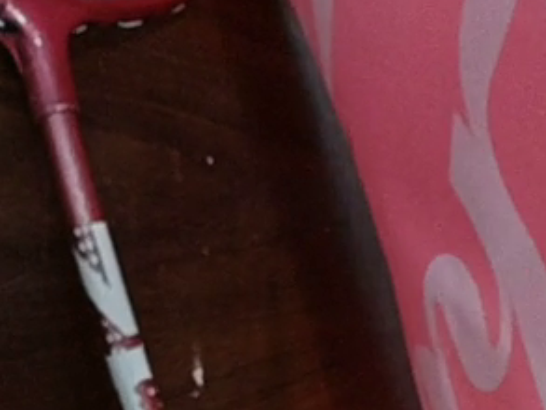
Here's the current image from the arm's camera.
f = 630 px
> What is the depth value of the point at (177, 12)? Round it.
16 centimeters
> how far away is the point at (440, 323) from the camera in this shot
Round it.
15 centimeters
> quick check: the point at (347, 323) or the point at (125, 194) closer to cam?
the point at (125, 194)
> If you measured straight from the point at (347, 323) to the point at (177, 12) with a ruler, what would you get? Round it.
10 centimeters
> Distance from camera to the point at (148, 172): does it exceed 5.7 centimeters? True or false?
true
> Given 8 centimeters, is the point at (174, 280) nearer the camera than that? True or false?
false
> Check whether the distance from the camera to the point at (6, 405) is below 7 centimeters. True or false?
false
